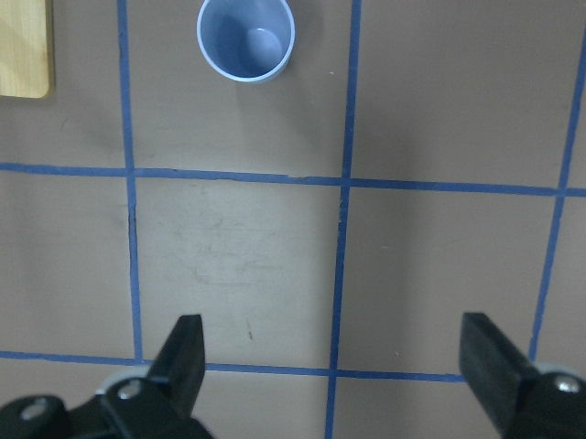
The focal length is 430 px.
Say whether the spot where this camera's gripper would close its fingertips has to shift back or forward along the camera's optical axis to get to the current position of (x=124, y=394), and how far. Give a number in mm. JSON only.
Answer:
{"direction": "back", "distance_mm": 63}

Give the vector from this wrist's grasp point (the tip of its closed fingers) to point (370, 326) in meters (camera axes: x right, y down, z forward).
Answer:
(0.072, 0.092, 0.356)

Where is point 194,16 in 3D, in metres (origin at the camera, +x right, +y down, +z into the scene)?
(-0.108, -0.206, 0.438)

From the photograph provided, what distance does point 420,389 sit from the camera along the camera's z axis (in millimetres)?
534

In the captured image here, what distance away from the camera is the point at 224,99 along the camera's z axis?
45.6 cm

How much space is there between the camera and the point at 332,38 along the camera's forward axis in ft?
1.449

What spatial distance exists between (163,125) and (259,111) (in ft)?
0.346

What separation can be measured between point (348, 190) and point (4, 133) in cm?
38.2

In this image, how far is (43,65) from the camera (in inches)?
17.40

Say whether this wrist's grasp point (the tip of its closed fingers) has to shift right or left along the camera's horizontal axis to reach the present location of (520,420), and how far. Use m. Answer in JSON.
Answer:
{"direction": "right", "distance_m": 0.031}

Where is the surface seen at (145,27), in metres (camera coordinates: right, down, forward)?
(-0.160, -0.196, 0.440)

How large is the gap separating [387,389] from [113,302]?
351 mm

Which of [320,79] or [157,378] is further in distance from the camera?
[320,79]

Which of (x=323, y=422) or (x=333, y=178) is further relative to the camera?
(x=323, y=422)

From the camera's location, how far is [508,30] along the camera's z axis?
1.438 feet

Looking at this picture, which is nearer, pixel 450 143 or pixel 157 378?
pixel 157 378

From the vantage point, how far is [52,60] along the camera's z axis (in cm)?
44.6

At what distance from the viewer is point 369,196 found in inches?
18.84

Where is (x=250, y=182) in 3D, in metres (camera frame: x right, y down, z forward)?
(-0.056, -0.040, 0.476)

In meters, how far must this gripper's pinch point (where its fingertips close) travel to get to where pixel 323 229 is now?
0.330

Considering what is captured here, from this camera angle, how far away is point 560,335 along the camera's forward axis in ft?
1.695

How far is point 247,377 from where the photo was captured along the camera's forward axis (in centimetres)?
53.2

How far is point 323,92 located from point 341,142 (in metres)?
0.055

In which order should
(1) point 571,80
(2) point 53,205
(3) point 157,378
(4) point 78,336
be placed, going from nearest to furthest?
(3) point 157,378 < (1) point 571,80 < (2) point 53,205 < (4) point 78,336

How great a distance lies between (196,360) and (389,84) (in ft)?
1.274

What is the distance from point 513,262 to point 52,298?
54.4 cm

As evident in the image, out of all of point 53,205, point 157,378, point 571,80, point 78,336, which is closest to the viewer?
point 157,378
